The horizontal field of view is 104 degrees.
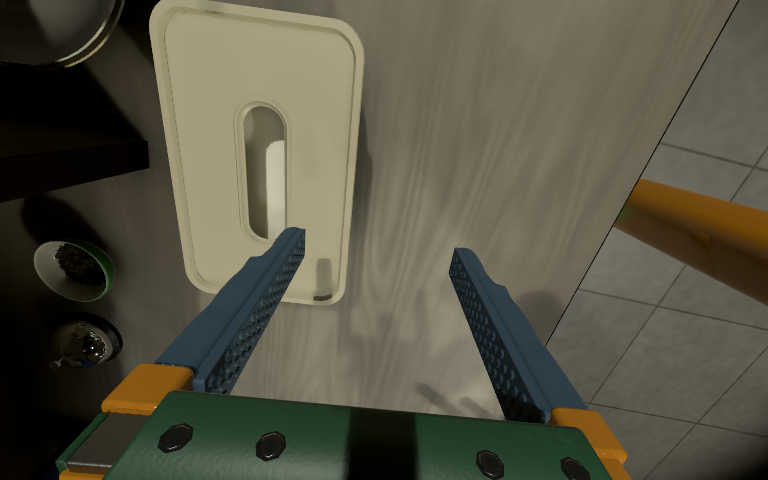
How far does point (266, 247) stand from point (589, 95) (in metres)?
0.345

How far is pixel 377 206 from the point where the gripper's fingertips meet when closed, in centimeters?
19.4

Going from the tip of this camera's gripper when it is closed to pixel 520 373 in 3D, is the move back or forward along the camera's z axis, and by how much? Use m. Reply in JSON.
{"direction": "back", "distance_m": 0.081}

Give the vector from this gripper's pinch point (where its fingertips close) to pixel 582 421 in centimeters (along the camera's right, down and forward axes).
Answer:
(5.0, 3.7, -9.6)

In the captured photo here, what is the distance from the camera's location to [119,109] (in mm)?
320

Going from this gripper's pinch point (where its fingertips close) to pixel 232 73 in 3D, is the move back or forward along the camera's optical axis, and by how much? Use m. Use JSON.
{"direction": "forward", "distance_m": 0.027}

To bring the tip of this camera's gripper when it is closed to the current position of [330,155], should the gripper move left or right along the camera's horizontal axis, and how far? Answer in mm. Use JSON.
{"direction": "left", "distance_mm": 35}

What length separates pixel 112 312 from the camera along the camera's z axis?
423 mm

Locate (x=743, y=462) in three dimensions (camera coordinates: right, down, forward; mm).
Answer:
(1992, 1233, 1683)

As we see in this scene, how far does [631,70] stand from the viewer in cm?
29.9

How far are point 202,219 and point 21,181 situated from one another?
0.420 ft

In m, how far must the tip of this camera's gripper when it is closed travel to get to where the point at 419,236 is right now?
0.208

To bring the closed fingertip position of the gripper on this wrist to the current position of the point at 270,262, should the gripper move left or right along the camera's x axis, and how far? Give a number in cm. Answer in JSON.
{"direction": "left", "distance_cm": 4.3}

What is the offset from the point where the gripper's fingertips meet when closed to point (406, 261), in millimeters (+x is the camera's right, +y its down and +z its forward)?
(31, 21, 216)

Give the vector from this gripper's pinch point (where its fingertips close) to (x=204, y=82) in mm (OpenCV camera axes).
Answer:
(-114, -109, 29)

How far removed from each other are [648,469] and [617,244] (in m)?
1.505

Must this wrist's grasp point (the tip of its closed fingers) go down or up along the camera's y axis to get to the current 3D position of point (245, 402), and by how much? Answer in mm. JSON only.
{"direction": "down", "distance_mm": 24}

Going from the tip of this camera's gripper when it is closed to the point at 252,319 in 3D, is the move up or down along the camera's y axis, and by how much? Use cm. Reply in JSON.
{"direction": "down", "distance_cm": 1.9}

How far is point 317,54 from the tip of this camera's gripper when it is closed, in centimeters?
13.0

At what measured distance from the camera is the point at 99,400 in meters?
0.491
